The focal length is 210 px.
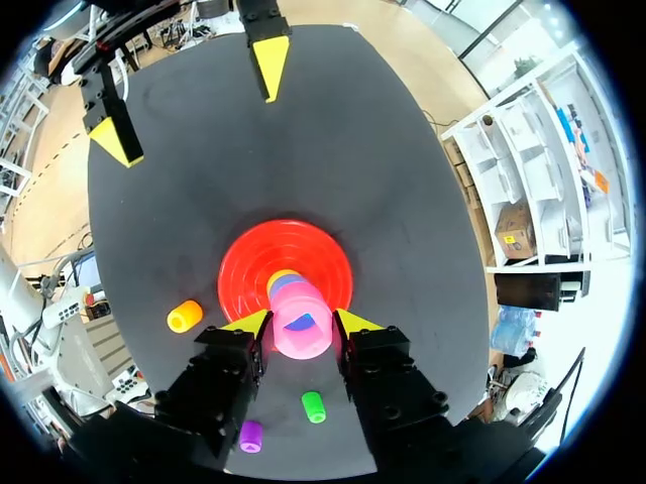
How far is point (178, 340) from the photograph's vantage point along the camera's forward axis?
23.7 centimetres

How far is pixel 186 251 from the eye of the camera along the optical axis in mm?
253

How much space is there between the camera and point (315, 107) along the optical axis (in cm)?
30.9

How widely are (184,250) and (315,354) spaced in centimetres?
23.1

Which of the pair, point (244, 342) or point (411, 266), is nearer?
point (244, 342)

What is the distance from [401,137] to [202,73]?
39.8 cm

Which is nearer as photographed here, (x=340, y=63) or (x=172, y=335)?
(x=172, y=335)

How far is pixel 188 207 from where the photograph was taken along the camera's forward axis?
0.847 feet

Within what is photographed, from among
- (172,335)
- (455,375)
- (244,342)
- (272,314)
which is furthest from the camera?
(455,375)

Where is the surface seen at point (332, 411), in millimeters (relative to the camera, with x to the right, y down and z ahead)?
(37, 297, 266)

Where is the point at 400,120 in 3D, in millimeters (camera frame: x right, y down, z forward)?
(173, -222, 341)

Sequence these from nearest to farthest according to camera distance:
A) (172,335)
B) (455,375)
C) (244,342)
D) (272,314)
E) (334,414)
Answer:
(244,342) → (272,314) → (172,335) → (334,414) → (455,375)

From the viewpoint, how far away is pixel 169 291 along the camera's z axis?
242 millimetres

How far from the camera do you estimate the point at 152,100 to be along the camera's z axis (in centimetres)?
25.5

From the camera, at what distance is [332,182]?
30.0 centimetres

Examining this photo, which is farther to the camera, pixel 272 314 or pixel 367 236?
pixel 367 236

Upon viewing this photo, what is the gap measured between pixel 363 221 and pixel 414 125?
0.792ft

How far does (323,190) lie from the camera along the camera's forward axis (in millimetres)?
296

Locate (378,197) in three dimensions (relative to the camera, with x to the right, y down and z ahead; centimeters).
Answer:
(10.3, -5.9, 31.2)

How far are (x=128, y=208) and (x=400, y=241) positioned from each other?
42.8cm

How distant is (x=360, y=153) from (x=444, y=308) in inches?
12.34

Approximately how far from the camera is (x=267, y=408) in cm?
24.9

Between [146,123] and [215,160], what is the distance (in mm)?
175
